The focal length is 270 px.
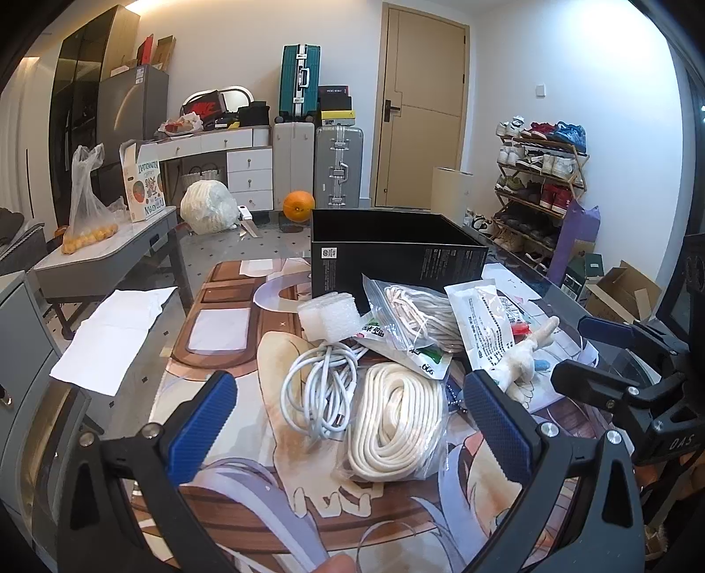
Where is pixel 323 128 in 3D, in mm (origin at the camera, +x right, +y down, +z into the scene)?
(-200, -1182, 1678)

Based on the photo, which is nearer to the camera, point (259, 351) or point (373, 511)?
point (373, 511)

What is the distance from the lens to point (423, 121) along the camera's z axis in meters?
2.146

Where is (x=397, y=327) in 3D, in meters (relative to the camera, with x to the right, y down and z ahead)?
(0.032, 0.024, 0.187)

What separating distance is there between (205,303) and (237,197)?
186.1 centimetres

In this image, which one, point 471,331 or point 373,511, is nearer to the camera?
point 373,511

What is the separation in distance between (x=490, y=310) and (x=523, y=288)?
18.2 centimetres

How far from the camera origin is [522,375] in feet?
0.556

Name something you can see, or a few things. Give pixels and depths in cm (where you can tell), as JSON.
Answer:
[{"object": "white paper sheet", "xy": [115, 334]}, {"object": "open black box", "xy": [396, 246], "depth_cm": 23.5}, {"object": "white medicine pouch", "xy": [489, 321], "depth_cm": 20.8}, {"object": "shoe rack", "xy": [537, 176]}, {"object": "orange", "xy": [298, 204], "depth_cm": 49.0}]

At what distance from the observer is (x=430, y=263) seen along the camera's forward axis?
24.9 centimetres

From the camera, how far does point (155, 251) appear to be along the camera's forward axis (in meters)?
0.390

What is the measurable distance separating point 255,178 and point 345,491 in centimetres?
203.6

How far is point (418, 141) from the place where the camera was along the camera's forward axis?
2251 mm

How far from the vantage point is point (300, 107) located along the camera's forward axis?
5.188ft

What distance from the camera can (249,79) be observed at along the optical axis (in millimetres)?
1653

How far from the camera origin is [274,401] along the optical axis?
171 millimetres

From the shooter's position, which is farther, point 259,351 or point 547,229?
point 547,229

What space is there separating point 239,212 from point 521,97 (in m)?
2.298
